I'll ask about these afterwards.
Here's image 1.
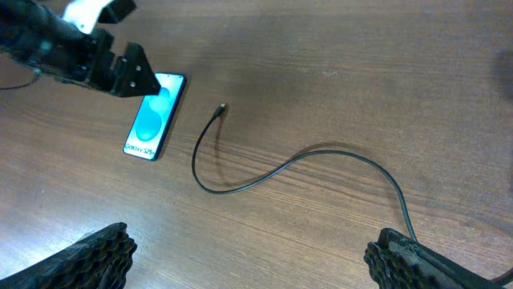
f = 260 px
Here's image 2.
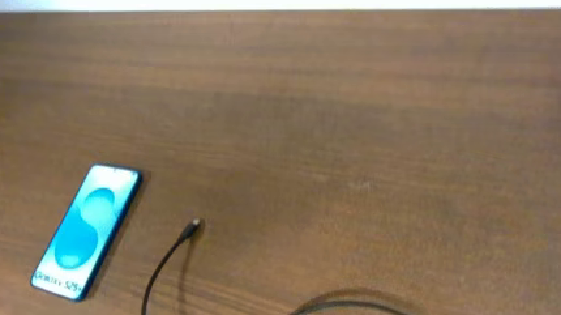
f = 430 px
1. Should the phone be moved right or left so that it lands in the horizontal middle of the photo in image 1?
Right.
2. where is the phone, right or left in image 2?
Left.
